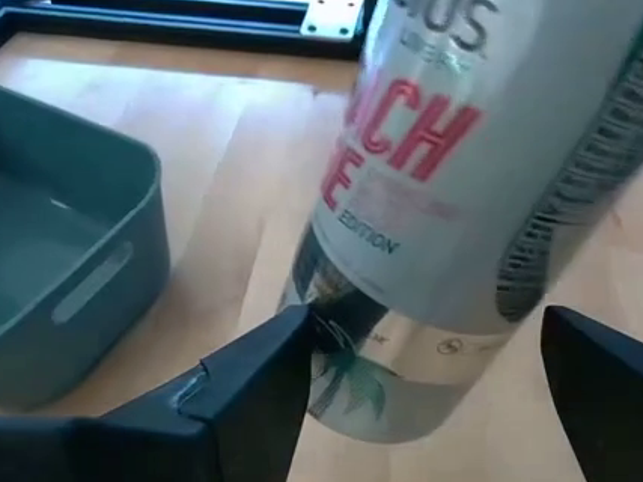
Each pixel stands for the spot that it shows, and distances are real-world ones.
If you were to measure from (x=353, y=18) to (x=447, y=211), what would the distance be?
1.450 feet

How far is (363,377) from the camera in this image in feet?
0.33

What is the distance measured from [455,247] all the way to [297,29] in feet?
1.43

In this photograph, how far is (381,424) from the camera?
0.349 ft

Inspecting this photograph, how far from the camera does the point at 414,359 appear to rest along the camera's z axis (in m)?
0.10

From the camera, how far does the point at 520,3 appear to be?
0.214 feet

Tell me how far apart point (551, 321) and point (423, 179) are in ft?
0.14

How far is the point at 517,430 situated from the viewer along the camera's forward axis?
246 mm

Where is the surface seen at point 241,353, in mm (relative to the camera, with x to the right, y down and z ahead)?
(-13, 18, 82)

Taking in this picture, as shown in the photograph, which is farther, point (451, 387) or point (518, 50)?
point (451, 387)

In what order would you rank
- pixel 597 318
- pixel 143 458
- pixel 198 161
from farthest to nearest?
pixel 198 161 → pixel 597 318 → pixel 143 458

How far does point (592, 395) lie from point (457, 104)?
0.176 ft

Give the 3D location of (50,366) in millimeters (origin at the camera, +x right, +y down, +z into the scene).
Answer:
(-129, 60, 245)

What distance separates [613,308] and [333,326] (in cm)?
26.6

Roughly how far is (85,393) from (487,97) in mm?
261

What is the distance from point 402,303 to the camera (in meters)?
0.09

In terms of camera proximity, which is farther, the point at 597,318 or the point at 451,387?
the point at 597,318

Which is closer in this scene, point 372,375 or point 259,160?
point 372,375

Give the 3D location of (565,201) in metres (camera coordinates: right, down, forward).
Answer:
(0.041, -0.007, 0.079)

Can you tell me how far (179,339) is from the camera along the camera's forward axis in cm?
28.2

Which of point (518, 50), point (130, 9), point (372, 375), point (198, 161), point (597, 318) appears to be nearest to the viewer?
point (518, 50)

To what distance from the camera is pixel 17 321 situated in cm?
21.4

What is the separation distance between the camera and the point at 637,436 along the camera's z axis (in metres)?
0.07
